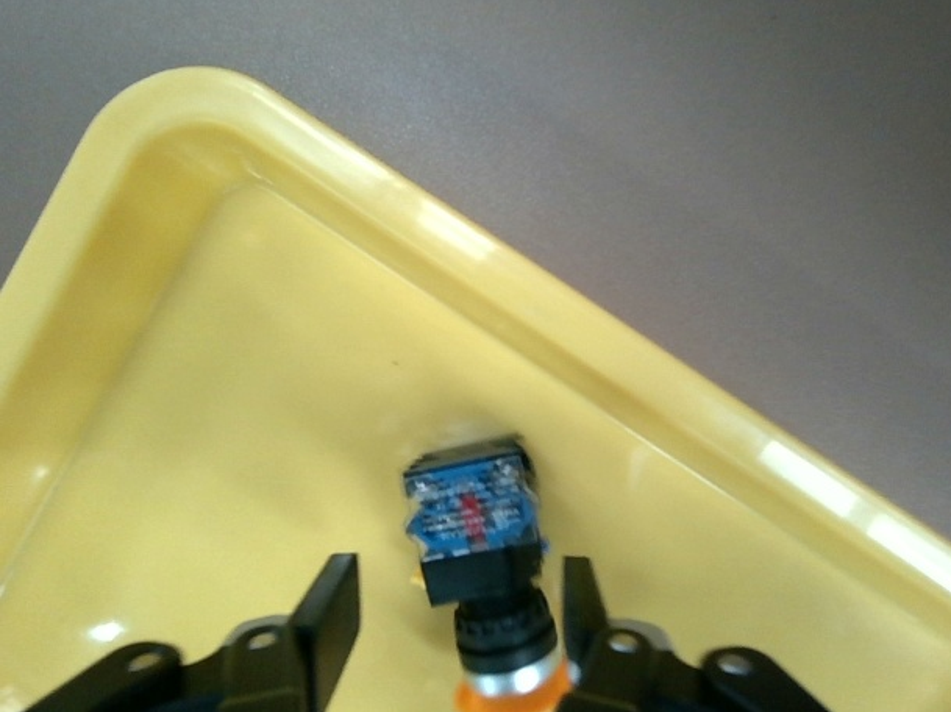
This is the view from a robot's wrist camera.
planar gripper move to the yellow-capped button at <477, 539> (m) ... right by 0.004; up by 0.013
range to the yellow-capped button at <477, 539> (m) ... 0.163
